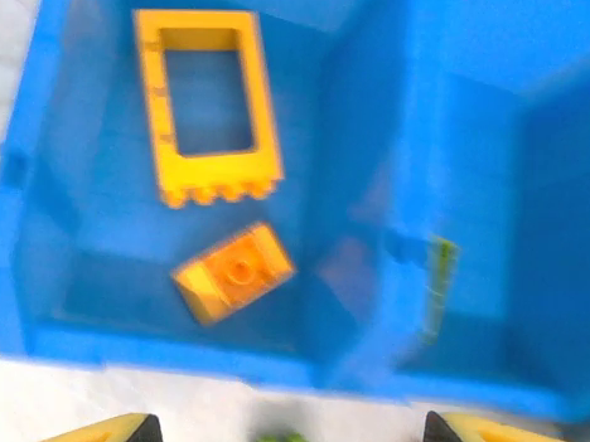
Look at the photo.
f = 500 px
Input: I need the actual distance from pixel (144, 223) to pixel (380, 338), not the on-screen one.
Options: 30.1 centimeters | 14.9 centimeters
Output: 14.9 centimeters
Input: I need to know which is nearer the camera, pixel (339, 372) or pixel (363, 4).
Options: pixel (363, 4) | pixel (339, 372)
Output: pixel (339, 372)
Input: What's the camera depth reading for pixel (144, 223)?
Options: 17.9 centimeters | 27.6 centimeters
Output: 27.6 centimeters
Input: In this picture, how far from the camera is pixel (122, 280)?
Options: 3.6 centimeters | 7.0 centimeters | 26.7 centimeters | 13.6 centimeters
Output: 26.7 centimeters
Input: Tell which is farther away: pixel (380, 338) or pixel (126, 228).
Options: pixel (126, 228) | pixel (380, 338)
Output: pixel (126, 228)
